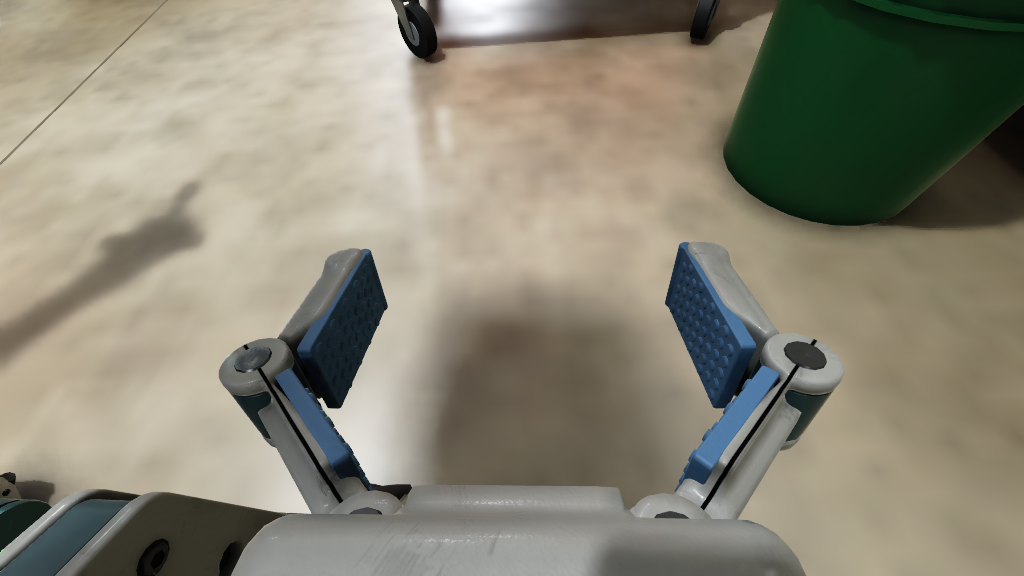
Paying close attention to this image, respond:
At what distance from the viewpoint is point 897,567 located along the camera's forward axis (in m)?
0.347

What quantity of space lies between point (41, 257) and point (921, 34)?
43.28 inches

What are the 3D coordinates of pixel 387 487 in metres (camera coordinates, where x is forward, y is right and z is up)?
(0.333, -0.101, -0.162)

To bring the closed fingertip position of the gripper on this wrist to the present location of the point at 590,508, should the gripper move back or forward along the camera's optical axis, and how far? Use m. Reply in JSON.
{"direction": "back", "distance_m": 0.079}

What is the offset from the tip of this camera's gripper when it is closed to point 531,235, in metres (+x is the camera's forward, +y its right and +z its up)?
(0.440, 0.024, 0.069)

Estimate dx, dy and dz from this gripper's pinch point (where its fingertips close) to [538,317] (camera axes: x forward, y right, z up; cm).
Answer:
(36.4, 2.9, -4.1)

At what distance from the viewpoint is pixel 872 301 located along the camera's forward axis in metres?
0.491

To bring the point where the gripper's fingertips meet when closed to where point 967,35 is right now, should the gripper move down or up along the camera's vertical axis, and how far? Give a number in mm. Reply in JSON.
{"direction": "up", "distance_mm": 216}

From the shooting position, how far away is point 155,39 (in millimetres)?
986

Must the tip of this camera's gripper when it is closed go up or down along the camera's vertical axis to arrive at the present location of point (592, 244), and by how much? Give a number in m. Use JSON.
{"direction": "up", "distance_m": 0.055}

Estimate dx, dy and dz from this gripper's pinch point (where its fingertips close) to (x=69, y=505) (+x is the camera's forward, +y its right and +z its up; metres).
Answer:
(0.033, -0.187, -0.095)

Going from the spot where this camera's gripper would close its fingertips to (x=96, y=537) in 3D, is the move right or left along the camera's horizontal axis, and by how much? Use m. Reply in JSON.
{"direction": "left", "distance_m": 0.163}

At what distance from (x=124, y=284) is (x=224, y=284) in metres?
0.144

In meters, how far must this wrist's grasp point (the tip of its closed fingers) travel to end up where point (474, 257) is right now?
0.428

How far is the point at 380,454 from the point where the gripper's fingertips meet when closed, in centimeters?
36.0

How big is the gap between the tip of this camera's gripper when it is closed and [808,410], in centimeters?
8.3

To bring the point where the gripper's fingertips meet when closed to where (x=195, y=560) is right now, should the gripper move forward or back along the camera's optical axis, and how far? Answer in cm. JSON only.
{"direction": "forward", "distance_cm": 5.9}

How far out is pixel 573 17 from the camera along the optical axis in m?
0.945

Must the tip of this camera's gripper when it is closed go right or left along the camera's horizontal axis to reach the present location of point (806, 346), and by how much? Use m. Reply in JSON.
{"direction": "right", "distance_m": 0.060}

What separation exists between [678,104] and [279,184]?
0.699 meters
